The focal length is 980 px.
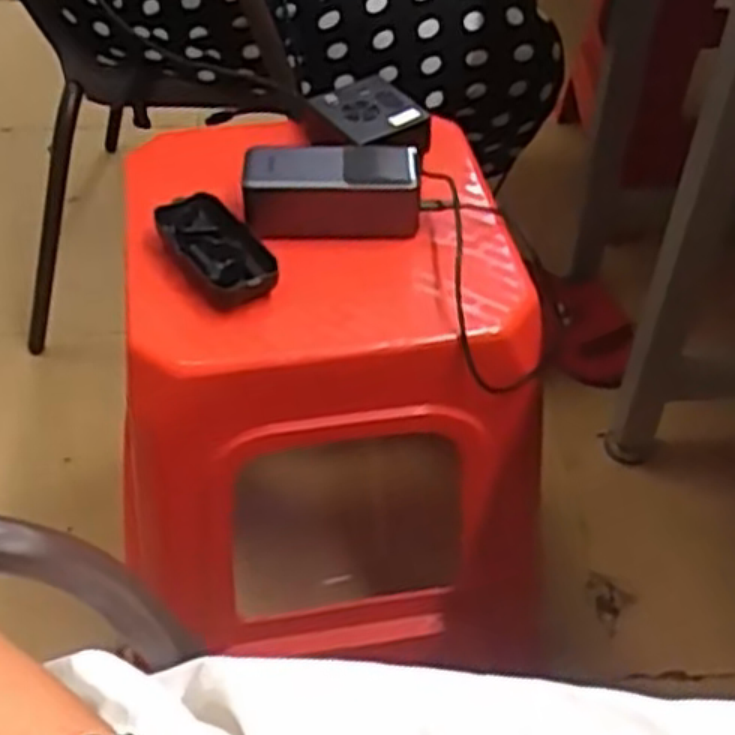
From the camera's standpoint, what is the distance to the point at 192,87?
3.511 feet

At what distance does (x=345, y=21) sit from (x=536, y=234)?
0.527 meters

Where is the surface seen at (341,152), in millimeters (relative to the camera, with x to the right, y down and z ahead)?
(-20, -163, 731)

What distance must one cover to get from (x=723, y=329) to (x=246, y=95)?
0.611 m

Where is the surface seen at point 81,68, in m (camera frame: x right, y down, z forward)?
(-0.330, -0.347, 1.105)

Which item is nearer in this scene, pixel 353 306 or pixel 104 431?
pixel 353 306

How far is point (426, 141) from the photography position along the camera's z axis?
2.566 ft

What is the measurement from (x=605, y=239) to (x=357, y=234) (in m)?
0.732

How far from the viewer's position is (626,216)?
4.442 feet

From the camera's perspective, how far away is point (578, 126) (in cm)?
174.6

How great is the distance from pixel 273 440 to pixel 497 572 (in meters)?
0.261

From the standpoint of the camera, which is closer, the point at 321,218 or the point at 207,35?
the point at 321,218

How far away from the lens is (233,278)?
2.231ft

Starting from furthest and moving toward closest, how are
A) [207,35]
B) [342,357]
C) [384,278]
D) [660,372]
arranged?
1. [660,372]
2. [207,35]
3. [384,278]
4. [342,357]

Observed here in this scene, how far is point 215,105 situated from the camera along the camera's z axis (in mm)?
1086

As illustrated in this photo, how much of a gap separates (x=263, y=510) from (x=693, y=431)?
52.4 cm

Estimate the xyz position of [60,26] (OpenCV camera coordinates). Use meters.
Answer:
(-0.345, -0.385, 1.074)

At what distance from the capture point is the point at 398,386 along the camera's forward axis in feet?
2.243

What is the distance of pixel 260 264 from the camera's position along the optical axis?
0.696 m

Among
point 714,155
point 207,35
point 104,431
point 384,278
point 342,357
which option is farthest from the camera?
point 104,431

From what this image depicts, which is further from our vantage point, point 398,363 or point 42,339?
point 42,339

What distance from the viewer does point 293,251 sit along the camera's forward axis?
28.81 inches
